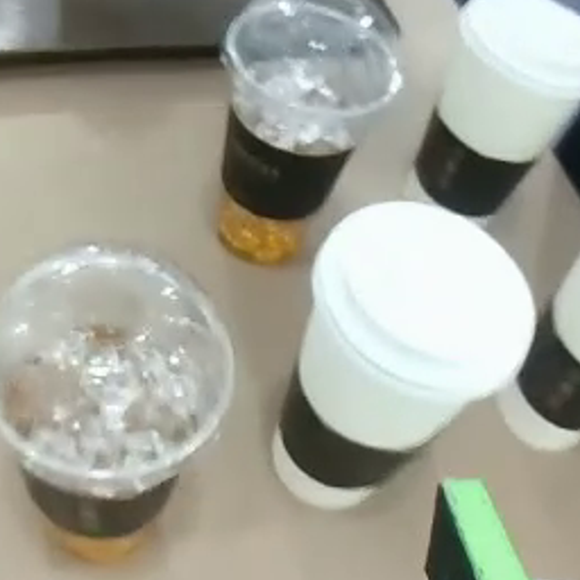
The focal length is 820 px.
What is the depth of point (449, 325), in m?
0.30
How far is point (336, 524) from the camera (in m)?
0.42
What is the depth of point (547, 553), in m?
0.43
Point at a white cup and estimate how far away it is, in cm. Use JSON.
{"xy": [526, 64], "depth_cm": 43.2}
